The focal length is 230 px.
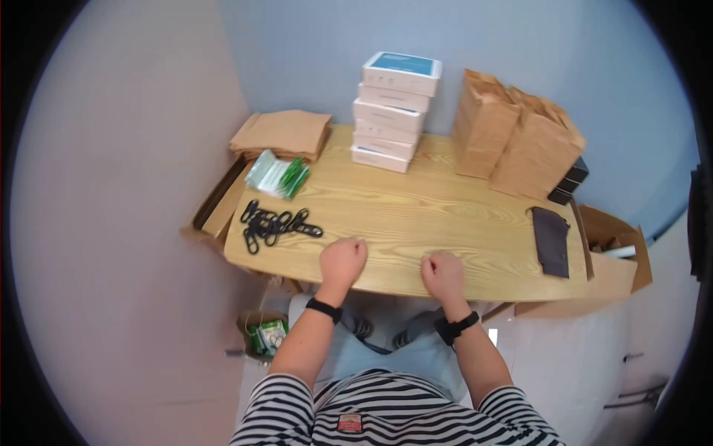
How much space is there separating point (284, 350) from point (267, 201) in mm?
416

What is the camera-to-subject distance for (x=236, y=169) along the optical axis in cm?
79.4

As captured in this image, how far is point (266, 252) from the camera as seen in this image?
0.549 metres

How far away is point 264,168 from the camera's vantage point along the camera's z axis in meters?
0.647

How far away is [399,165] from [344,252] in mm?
329

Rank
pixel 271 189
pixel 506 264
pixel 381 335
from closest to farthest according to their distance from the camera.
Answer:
pixel 506 264 → pixel 271 189 → pixel 381 335

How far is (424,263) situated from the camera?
499 millimetres

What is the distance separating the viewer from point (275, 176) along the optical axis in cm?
65.5

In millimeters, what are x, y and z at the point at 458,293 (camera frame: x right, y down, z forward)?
(215, 152, 447)

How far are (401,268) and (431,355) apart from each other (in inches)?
10.98

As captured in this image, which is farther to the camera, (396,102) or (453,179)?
(453,179)

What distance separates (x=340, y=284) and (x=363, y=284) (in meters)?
0.072

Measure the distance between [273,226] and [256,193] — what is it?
0.153 meters

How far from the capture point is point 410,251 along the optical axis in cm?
55.2

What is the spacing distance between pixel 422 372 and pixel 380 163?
0.614 metres

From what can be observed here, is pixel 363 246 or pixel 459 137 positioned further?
pixel 459 137

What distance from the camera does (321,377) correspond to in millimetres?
508

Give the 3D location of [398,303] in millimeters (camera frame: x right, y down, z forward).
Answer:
(209, 430, 1154)

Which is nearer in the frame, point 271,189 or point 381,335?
point 271,189

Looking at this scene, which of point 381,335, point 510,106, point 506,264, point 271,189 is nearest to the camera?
point 510,106

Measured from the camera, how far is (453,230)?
22.81 inches

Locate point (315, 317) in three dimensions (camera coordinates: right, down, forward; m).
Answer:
(-0.086, 0.181, 0.409)

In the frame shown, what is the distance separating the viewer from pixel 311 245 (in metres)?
0.555
